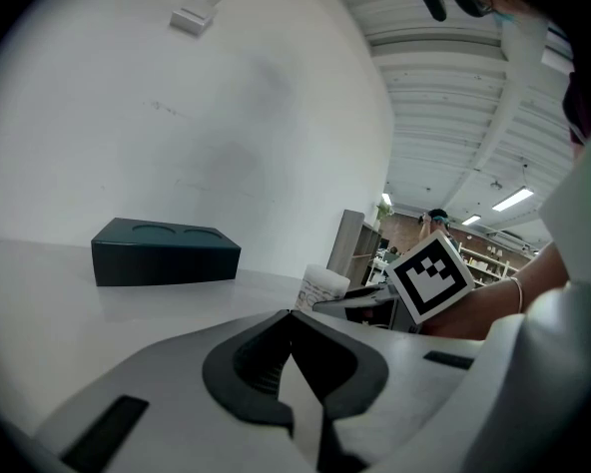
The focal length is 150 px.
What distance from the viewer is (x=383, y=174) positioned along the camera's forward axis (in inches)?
58.32

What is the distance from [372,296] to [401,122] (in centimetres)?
275.3

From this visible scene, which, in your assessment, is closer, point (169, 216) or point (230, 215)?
point (169, 216)

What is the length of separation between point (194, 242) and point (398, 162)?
148.28 inches

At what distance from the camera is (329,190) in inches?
28.72

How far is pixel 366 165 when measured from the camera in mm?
1029

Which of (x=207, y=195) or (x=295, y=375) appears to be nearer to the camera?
(x=295, y=375)

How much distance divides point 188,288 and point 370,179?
4.575 feet

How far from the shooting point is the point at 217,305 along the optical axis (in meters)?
0.20

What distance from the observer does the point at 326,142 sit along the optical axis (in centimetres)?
60.6

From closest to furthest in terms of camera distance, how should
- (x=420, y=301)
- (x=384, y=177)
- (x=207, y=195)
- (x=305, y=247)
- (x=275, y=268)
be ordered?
(x=420, y=301)
(x=207, y=195)
(x=275, y=268)
(x=305, y=247)
(x=384, y=177)

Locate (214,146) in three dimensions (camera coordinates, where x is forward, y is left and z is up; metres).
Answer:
(0.303, 0.192, 0.218)

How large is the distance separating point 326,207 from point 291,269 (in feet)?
1.18

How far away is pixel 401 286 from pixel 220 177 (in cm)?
41.1

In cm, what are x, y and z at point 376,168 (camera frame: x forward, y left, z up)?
(124.3, -75.4, 63.4)

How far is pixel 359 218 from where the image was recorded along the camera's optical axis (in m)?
0.86

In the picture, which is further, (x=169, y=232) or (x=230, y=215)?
(x=230, y=215)

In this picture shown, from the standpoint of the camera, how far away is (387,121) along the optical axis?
1256mm

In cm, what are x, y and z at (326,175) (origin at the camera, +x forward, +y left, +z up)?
(67.4, -14.8, 28.8)

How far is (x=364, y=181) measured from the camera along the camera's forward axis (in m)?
1.07

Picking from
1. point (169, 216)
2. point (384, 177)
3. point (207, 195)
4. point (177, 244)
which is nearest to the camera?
point (177, 244)

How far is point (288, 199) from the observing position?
538 millimetres

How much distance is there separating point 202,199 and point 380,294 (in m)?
0.40
